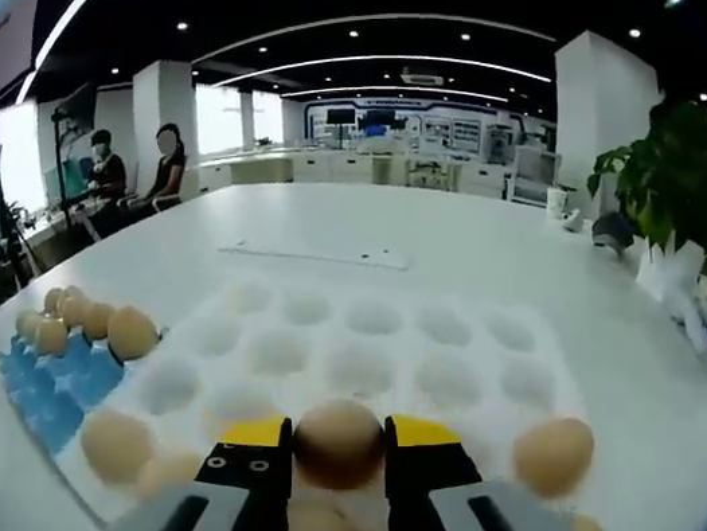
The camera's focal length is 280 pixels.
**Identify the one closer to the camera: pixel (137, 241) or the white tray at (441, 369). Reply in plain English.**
Between the white tray at (441, 369) and pixel (137, 241), the nearer to the camera turns out to be the white tray at (441, 369).

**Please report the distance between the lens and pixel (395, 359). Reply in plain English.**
In camera coordinates, pixel (395, 359) has a depth of 0.17m.

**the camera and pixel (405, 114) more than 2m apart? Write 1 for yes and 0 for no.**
1

